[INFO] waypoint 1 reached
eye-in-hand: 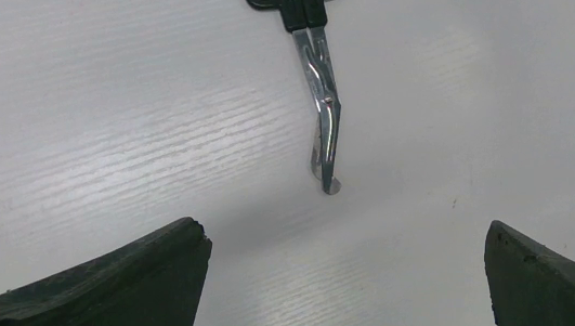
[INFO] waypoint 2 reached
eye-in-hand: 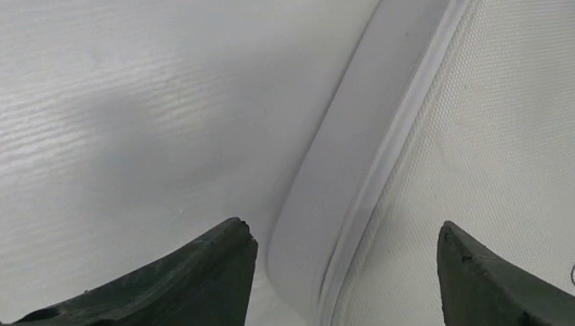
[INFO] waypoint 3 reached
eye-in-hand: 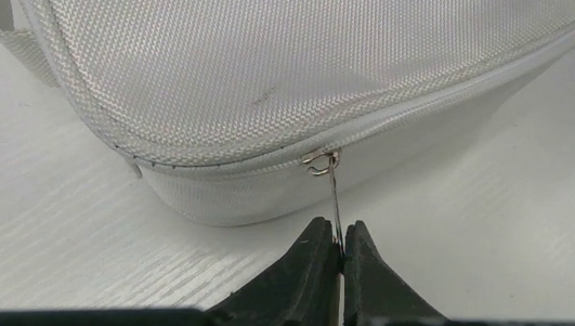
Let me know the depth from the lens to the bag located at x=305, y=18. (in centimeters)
15.4
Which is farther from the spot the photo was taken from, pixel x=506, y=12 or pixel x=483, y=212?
pixel x=483, y=212
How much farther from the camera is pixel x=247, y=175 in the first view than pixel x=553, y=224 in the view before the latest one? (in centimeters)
6.9
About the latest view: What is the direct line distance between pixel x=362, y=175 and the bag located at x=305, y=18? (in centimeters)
10.0
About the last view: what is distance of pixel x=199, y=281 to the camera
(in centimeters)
21.6
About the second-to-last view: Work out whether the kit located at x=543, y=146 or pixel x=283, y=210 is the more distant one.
pixel x=283, y=210
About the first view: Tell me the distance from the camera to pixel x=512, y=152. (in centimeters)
29.5
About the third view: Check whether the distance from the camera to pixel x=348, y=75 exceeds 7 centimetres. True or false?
true
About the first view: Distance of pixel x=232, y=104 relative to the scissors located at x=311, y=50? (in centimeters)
5.6
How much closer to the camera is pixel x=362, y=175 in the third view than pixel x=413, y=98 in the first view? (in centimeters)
5.6
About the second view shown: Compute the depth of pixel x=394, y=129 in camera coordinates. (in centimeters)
18.0
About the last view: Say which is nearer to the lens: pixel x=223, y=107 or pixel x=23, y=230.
pixel x=223, y=107
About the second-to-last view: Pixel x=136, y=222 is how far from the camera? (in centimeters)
24.4
